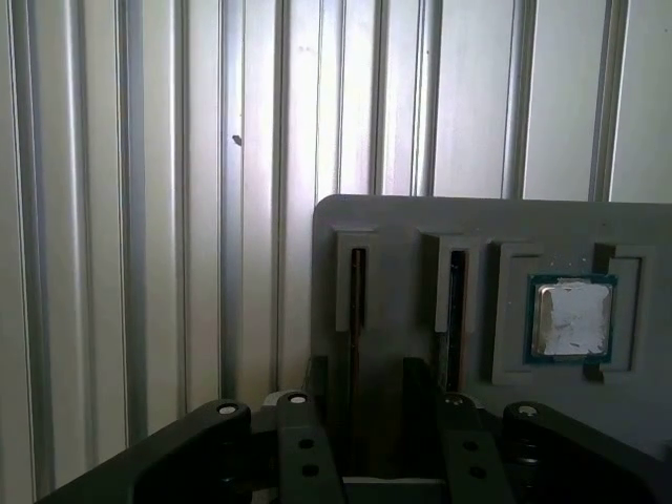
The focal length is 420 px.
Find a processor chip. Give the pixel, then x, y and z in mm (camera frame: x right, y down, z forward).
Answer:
(572, 318), at (93, 24, 163)

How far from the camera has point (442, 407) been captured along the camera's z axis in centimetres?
10.9

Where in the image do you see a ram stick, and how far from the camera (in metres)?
[357, 299], 0.147 metres

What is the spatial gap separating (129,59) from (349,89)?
89mm

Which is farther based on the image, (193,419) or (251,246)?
(251,246)

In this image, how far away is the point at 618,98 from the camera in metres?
0.176

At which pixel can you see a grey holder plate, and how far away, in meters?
(399, 225), 0.166 meters

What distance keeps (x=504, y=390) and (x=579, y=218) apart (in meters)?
0.078

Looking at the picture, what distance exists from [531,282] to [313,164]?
10.0 cm

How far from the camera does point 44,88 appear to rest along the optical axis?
165mm

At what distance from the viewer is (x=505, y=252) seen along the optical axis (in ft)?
0.530

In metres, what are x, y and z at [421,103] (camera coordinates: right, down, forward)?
(0.035, -0.064, 0.172)

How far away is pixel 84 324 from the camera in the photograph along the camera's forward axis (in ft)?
0.576

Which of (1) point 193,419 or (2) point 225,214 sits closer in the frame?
(1) point 193,419

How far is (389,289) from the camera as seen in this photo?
169 millimetres

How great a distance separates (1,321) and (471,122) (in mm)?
216

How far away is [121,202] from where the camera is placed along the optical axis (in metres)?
0.171

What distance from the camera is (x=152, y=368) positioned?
179 millimetres

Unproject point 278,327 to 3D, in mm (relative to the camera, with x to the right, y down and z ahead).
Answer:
(-25, 30, 180)
